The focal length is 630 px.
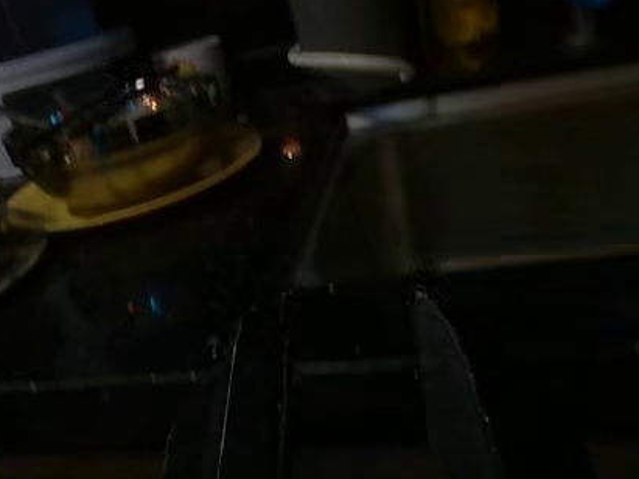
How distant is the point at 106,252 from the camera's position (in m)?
0.405

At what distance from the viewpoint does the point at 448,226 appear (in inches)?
26.85

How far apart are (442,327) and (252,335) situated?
1.08 inches

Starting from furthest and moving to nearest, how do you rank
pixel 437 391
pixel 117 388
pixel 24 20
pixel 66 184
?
pixel 24 20
pixel 66 184
pixel 117 388
pixel 437 391

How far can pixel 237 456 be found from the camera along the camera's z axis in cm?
6.9

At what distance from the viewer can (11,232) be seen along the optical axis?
0.428 meters

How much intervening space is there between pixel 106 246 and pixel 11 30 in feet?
1.100

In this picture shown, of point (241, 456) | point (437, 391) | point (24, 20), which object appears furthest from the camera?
point (24, 20)

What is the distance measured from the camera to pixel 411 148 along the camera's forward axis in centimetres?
65.3

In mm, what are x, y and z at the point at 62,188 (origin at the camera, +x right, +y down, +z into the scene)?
(-189, -37, 452)

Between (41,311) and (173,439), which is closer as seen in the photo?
(173,439)

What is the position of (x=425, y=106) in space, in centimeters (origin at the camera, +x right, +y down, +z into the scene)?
(11.1, -14.2, 66.3)

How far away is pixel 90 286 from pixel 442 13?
0.503m

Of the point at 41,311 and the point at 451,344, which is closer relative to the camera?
the point at 451,344

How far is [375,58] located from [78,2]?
0.321 m

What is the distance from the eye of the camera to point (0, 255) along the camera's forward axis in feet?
1.313

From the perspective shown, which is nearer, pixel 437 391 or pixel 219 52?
pixel 437 391

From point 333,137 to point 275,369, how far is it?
0.545 meters

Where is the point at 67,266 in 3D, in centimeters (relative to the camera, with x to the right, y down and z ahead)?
(-16.1, 1.7, 39.5)

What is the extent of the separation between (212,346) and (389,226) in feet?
1.355

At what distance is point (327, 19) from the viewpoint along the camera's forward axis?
630 millimetres

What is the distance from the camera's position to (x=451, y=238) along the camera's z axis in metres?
0.684

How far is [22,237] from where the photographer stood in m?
0.428
